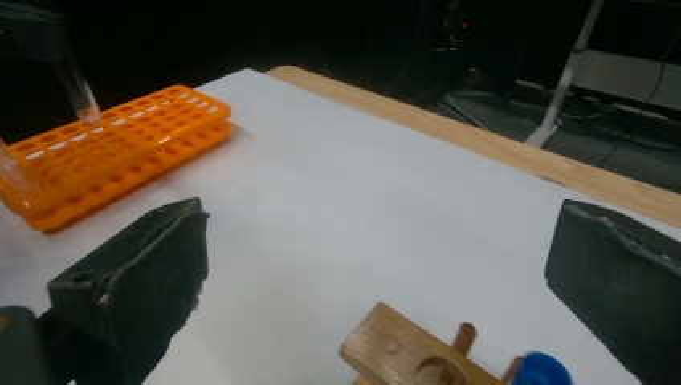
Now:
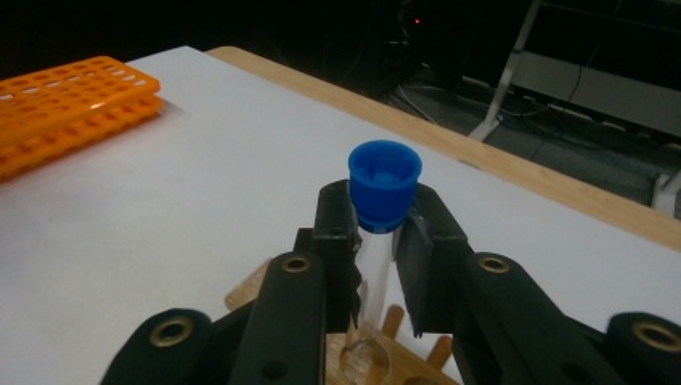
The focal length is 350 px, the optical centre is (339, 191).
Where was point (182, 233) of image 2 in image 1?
[264, 261]
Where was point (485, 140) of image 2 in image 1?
[544, 146]
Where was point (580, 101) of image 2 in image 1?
[655, 100]
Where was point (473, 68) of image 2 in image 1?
[525, 70]
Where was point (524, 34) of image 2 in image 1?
[586, 32]
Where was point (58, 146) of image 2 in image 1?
[143, 175]
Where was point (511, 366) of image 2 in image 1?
on the gripper
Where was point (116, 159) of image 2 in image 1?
[194, 185]
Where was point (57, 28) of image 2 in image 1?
[127, 58]
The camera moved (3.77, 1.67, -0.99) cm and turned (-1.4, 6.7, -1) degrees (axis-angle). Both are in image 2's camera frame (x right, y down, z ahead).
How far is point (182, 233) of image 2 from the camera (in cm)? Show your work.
In image 1: (264, 261)
Lens distortion: small
With the camera's turn undone = (264, 261) rotated by (1.4, -6.7, 1) degrees = (219, 253)
Shift in x = 219 − 182 = 37 px
Pixels from centre = 219 − 339 = -120 px
Depth = (focal length × move right − pixels from centre × move ahead) / shift = (350 × 3.77 − (-120) × (-0.99)) / 37 = (1319.5 − 118.8) / 37 = 1200.7 / 37 = 32.5 cm
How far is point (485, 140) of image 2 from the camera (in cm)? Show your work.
In image 1: (544, 146)
Lens distortion: small
With the camera's turn undone = (544, 146) rotated by (1.4, -6.7, 1) degrees = (494, 143)
Shift in x = 494 − 485 = 9 px, too small to triangulate
Depth by eye ≈ 166.4 cm
